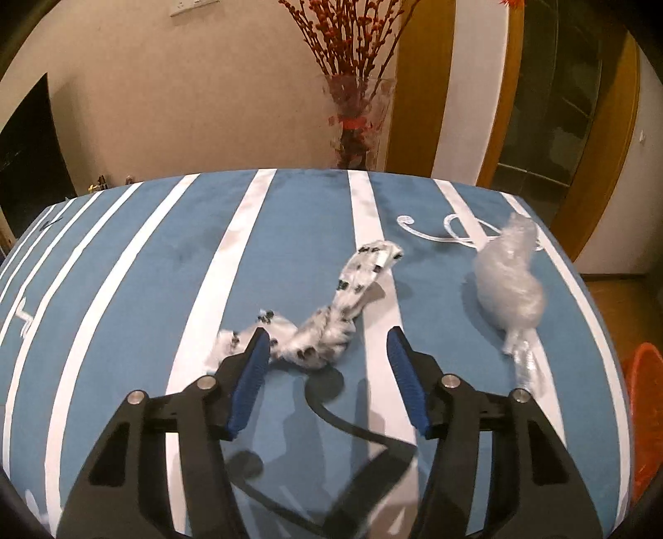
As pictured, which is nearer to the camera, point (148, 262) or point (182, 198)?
point (148, 262)

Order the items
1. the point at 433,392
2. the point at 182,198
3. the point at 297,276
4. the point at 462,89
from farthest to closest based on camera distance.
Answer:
1. the point at 462,89
2. the point at 182,198
3. the point at 297,276
4. the point at 433,392

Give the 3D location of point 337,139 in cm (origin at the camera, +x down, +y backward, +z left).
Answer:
(-23.3, -41.1, -1.3)

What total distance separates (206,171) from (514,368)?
943 mm

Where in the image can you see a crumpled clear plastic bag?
(509,282)

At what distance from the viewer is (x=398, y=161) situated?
0.747 metres

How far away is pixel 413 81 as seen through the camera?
0.546 meters

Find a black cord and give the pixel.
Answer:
(356, 431)

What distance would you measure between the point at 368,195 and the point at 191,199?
0.758ft

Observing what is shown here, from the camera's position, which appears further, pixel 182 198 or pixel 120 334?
pixel 182 198

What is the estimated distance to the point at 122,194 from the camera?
1.077 feet

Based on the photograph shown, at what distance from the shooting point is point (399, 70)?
20.74 inches

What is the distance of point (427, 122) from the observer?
636mm

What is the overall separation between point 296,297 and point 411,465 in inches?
5.62

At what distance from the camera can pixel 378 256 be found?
17.3cm

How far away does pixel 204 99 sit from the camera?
0.582m

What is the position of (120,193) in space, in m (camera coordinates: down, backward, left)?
(-0.140, -0.330, 0.379)

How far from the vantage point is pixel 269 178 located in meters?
0.328

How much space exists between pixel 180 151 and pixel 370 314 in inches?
34.47

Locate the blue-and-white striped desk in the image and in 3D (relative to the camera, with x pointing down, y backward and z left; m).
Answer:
[124, 290], at (0.019, -0.187, 0.198)
